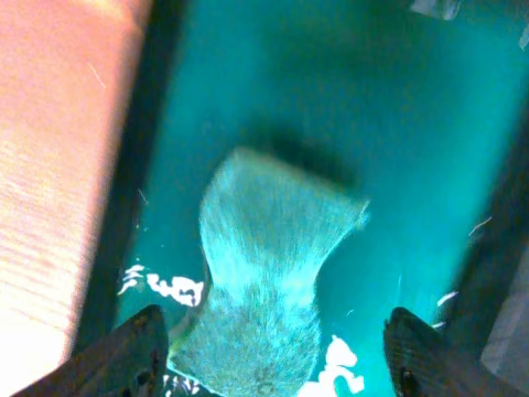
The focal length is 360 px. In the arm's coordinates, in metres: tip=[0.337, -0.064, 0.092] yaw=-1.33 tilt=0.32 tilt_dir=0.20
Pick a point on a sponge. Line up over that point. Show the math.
Sponge: at (268, 238)
Going straight down, the gripper lands at: (271, 250)
Offset right in the picture ≈ -0.002 m
Offset up in the picture ≈ 0.006 m
Picture right, in the arm's axes = (cos(yaw), sin(yaw)) = (cos(-1.33), sin(-1.33)) = (0.238, -0.971)
Picture up, in the arm's axes = (-sin(yaw), cos(yaw)) = (0.971, 0.238)
Move = offset right × picture right + offset up × picture up = -0.002 × (0.238, -0.971) + 0.006 × (0.971, 0.238) = (0.005, 0.003) m
Goal = tip + move = (0.337, -0.064) + (0.005, 0.003) = (0.342, -0.061) m
Distance to move = √(0.005² + 0.003²) = 0.006 m
Lined up already (within 0.02 m)? 0.006 < 0.02, so yes
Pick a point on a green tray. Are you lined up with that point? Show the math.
Green tray: at (418, 131)
Going straight down, the gripper lands at: (271, 250)
Offset right in the picture ≈ 0.073 m
Offset up in the picture ≈ 0.056 m
Picture right, in the arm's axes = (cos(yaw), sin(yaw)) = (cos(-1.33), sin(-1.33)) = (0.238, -0.971)
Picture up, in the arm's axes = (-sin(yaw), cos(yaw)) = (0.971, 0.238)
Move = offset right × picture right + offset up × picture up = 0.073 × (0.238, -0.971) + 0.056 × (0.971, 0.238) = (0.072, -0.058) m
Goal = tip + move = (0.337, -0.064) + (0.072, -0.058) = (0.409, -0.122) m
Distance to move = √(0.072² + (-0.058)²) = 0.092 m
Lined up (within 0.02 m)? 0.092 ≥ 0.02, so no
